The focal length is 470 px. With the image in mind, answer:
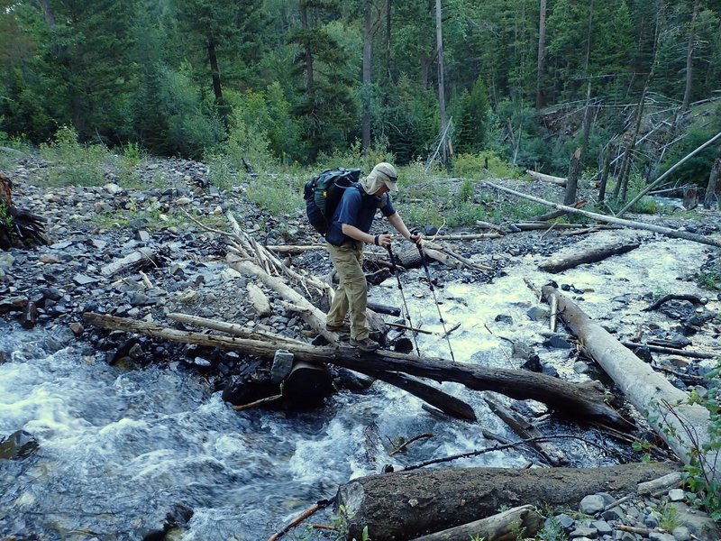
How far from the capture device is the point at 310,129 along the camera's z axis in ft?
80.3

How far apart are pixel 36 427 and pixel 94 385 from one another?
85cm

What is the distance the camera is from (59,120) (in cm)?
2450

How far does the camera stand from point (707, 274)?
29.0 feet

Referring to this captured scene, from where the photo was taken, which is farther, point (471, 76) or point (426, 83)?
point (471, 76)

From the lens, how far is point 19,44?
25.9 meters

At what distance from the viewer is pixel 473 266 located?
9922mm

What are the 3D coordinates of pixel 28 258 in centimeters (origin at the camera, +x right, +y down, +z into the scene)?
(-572, -21, 817)

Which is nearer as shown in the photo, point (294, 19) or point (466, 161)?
point (466, 161)

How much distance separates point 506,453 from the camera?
4.78 m

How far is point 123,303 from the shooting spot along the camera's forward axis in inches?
274

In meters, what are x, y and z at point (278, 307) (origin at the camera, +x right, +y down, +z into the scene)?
(-1.18, 0.53, 6.78)

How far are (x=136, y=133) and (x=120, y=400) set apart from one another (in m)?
24.8

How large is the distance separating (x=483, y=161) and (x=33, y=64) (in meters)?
22.7

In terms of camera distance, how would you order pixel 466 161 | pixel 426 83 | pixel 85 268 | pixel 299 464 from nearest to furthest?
1. pixel 299 464
2. pixel 85 268
3. pixel 466 161
4. pixel 426 83

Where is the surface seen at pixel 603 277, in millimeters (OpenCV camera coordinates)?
(4918, 137, 9602)

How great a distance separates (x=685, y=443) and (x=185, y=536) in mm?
3956

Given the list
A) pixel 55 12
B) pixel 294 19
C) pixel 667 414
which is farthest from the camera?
pixel 294 19

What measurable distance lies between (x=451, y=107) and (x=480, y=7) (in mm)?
18061

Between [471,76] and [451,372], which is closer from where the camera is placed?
[451,372]

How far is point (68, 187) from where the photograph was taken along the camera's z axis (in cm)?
1246

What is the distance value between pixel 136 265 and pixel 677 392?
8.03 meters

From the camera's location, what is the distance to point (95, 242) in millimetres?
9117
